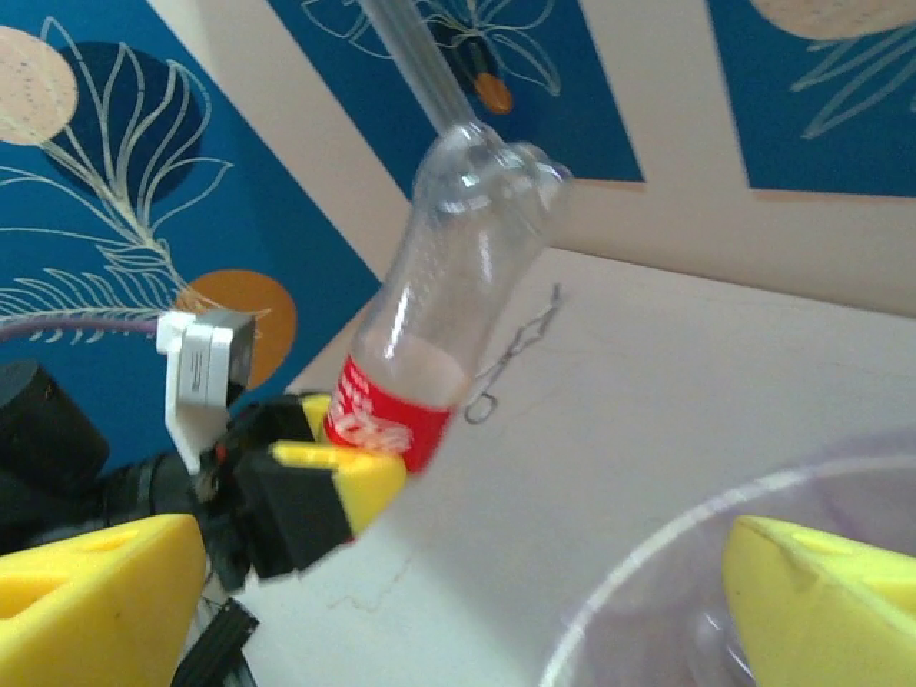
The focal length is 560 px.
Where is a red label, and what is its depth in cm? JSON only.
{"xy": [367, 418], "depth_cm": 26.5}
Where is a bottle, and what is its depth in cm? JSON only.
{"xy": [488, 196], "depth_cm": 21.9}
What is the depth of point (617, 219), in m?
0.751
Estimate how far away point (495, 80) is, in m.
0.704
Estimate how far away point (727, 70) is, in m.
0.485
